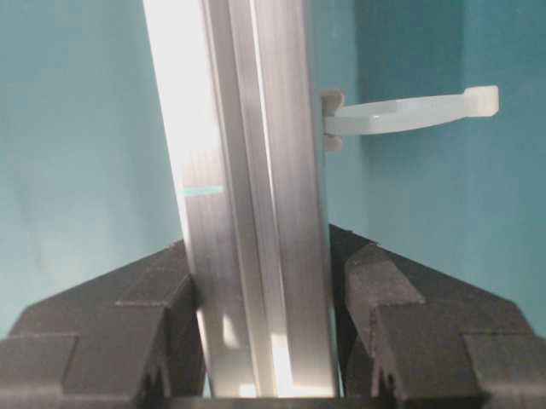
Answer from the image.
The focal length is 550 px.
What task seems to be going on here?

Gripping a long striped object

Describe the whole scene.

A long object with white, grey and beige stripes runs down the middle of the photo, and dark gripper fingers sit on either side of its lower end. Behind it is a plain teal surface, with a pale, slightly curved piece like a hook or lever sticking out to the right.

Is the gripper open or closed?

It is partly open, with its dark fingers on either side of a long striped object.

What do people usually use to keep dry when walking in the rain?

An umbrella

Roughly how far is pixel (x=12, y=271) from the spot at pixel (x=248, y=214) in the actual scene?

Around 28.9 cm.

